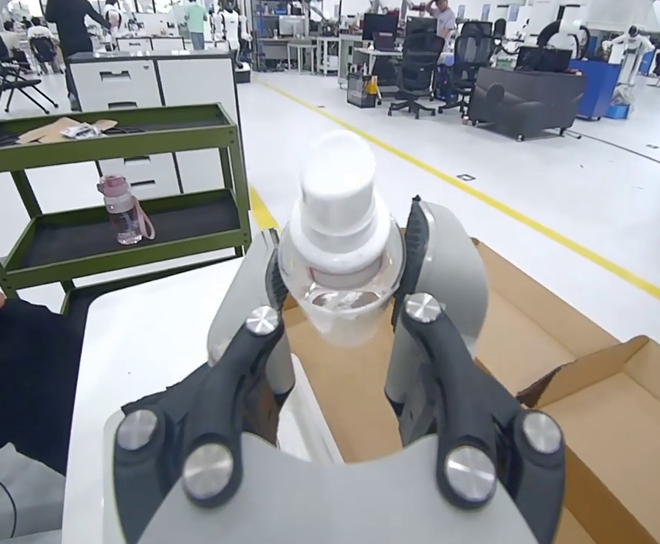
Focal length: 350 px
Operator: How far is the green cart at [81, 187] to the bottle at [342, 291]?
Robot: Roughly 2.74 metres
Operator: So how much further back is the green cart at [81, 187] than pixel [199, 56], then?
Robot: Roughly 0.71 metres
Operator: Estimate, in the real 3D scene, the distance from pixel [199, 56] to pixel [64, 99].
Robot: Roughly 3.55 metres
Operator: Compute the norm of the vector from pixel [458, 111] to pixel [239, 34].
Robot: Roughly 3.61 metres
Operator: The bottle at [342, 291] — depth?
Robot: Roughly 0.10 metres
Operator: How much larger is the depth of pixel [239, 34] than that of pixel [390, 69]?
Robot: Roughly 1.20 metres
